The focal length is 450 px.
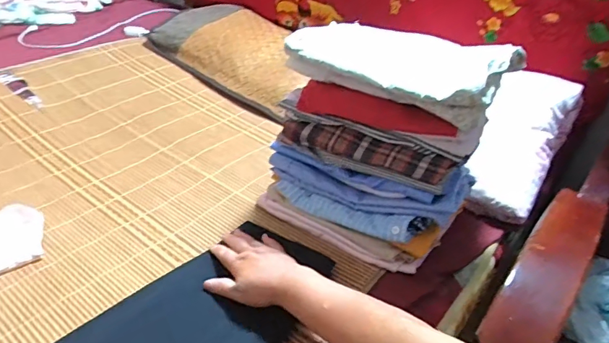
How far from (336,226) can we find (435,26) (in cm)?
63.5

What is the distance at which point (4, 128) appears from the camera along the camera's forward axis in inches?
34.78

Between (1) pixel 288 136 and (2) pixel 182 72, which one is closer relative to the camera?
(1) pixel 288 136

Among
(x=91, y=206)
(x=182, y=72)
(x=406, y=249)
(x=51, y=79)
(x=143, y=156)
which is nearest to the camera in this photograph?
(x=406, y=249)

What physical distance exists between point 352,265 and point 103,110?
660 millimetres

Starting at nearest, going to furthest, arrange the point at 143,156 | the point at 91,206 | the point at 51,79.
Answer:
1. the point at 91,206
2. the point at 143,156
3. the point at 51,79

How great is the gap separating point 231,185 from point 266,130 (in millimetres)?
212

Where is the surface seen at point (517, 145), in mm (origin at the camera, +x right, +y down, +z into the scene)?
(400, -50, 856)

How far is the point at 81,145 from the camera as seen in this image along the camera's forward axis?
879mm

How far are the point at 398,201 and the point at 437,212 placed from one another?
57 mm

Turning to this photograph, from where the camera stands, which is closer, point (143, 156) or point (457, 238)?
point (457, 238)

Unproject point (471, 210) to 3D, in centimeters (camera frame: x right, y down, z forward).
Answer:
(28.9, 6.8, 78.5)

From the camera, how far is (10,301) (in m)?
0.56

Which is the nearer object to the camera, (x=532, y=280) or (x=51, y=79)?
(x=532, y=280)

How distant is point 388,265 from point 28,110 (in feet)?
2.61

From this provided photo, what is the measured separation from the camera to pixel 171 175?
824mm

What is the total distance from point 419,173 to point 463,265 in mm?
168

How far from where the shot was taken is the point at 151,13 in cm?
141.6

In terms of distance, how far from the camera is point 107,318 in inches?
22.14

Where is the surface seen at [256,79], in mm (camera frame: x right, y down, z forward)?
(-113, -217, 1076)

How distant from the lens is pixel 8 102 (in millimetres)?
947

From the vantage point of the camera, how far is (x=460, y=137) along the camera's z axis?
0.59 metres

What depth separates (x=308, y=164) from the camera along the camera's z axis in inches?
27.69
